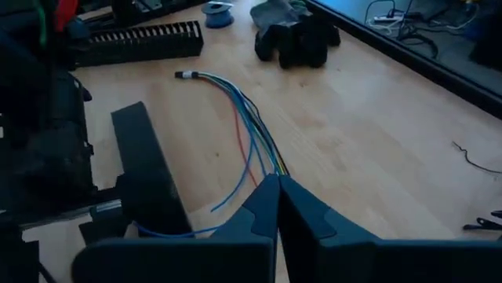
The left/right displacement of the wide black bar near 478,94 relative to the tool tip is 29.2 centimetres right.
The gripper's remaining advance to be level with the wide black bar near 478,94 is 24.6 centimetres.
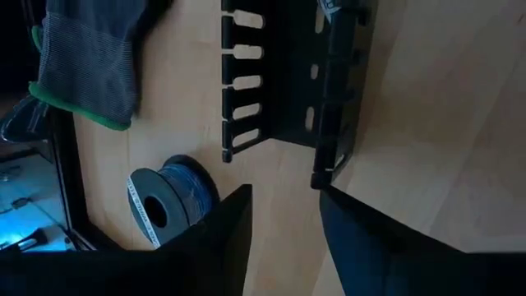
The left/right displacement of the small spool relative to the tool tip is 7.8 centimetres left.
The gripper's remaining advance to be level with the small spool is 6.4 centimetres.
